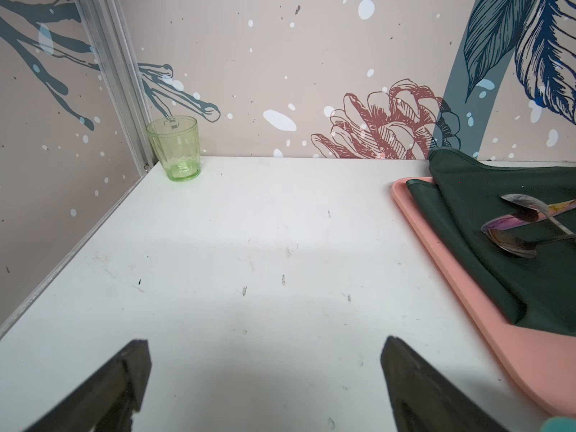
How far from the camera would you say point (272, 336) is?
=> about 20.2 centimeters
How far from the camera would you say point (131, 221) is?
=> about 30.0 centimeters
How far from the camera would you say point (475, 253) is?
=> about 26.5 centimeters
How far from the camera would you say point (361, 288) is?
=> about 24.1 centimeters
How far from the camera would you say point (319, 343) is?
=> about 20.0 centimeters
